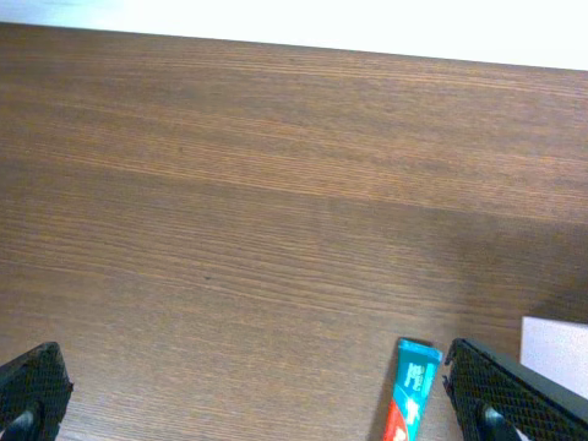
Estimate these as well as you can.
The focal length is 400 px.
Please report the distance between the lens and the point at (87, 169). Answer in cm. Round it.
38
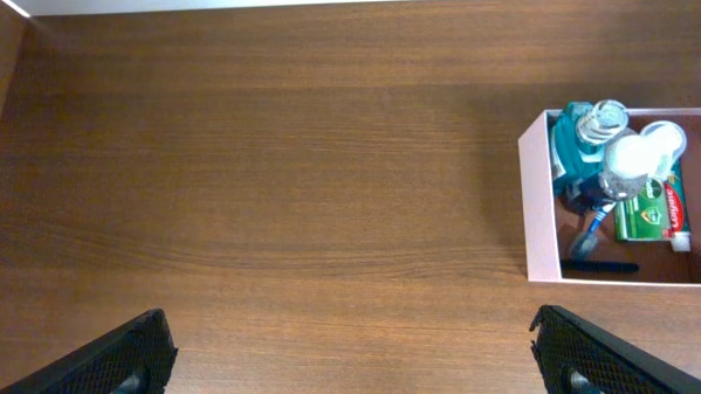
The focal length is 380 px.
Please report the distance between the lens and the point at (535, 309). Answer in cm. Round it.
46
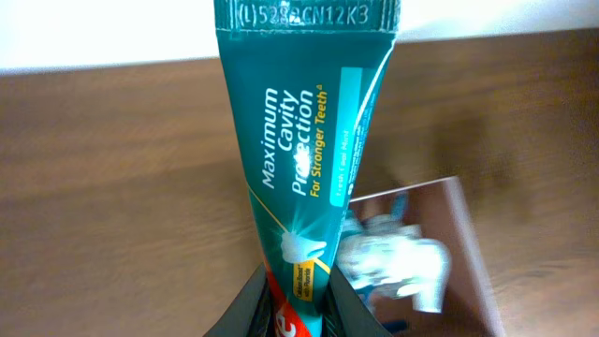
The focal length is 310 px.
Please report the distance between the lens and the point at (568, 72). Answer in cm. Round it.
60
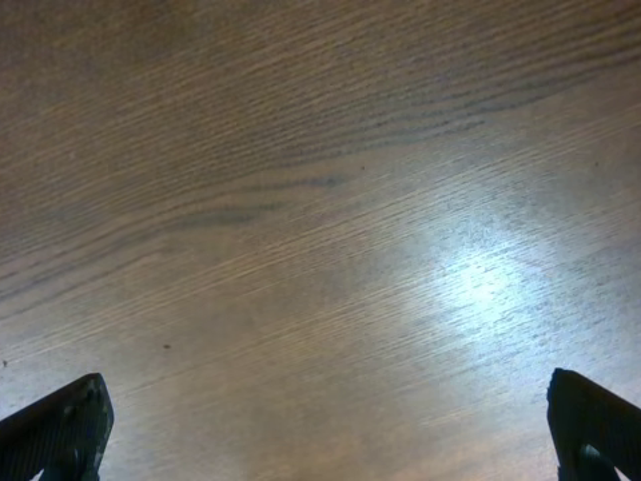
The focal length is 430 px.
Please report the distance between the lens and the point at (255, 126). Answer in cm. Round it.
21
